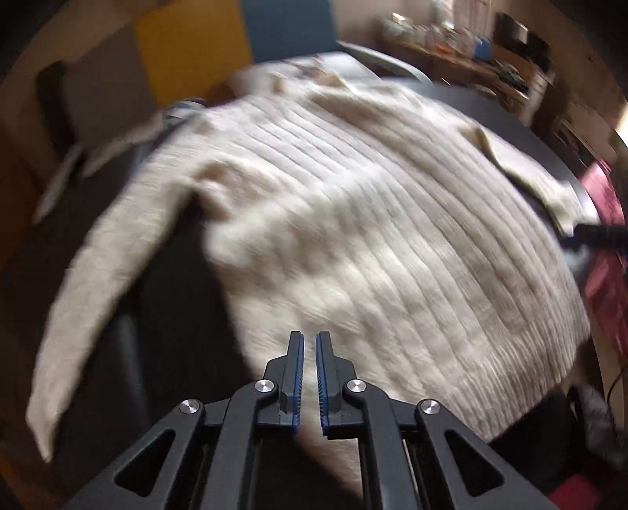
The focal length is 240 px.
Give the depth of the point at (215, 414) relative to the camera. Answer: 6.6 cm
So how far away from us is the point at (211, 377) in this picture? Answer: 14.0 cm
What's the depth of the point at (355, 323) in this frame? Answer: 14.4 cm
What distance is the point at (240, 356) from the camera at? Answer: 14.5 cm
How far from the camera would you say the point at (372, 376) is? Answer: 13.1 cm
